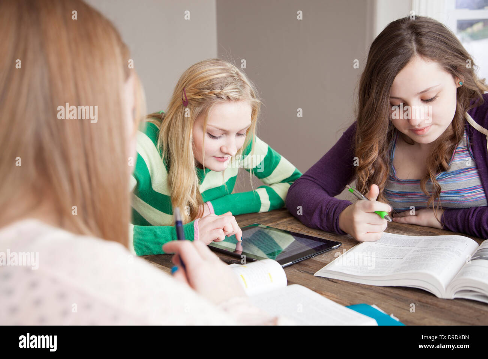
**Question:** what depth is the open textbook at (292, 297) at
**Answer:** Approximately 88.9 cm.

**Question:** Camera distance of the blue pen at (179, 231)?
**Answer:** Approximately 88.0 cm.

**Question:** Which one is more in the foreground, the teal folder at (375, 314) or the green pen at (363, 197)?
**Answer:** The teal folder.

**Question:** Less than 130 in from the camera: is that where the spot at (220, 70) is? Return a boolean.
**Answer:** True

